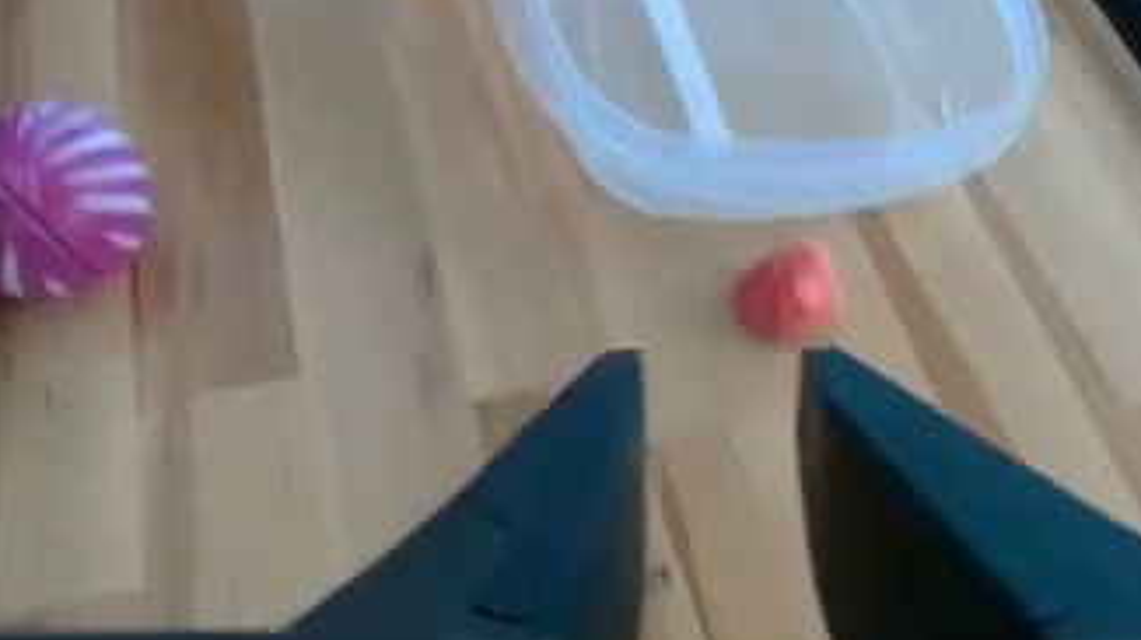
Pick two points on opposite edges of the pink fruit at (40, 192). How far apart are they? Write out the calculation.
True size: about 5.2 cm
Edge pixels: (40, 103), (40, 295)
Apparent size = 295 - 103 = 192 px
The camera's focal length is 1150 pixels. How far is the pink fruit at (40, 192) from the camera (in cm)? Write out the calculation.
Distance from the camera = focal length * true size / apparent size = 1150 * 5.2 / 192 = 31.1 cm
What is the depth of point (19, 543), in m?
0.284
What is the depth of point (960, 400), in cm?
33.9
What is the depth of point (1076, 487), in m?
0.327
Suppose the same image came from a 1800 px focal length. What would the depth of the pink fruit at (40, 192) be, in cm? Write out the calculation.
Distance from the camera = focal length * true size / apparent size = 1800 * 5.2 / 192 = 48.8 cm
